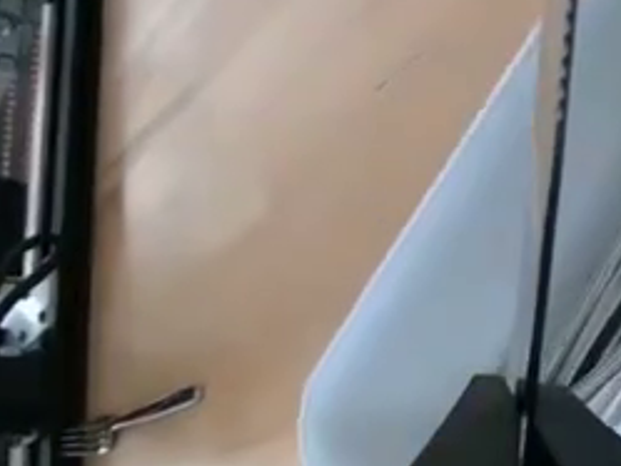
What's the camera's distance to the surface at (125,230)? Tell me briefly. 54.1 centimetres from the camera.
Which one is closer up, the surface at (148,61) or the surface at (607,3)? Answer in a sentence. That would be the surface at (607,3).
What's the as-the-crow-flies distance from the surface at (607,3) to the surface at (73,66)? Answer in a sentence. My estimate is 55.0 centimetres.
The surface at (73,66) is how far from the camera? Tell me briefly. Around 64.0 centimetres.
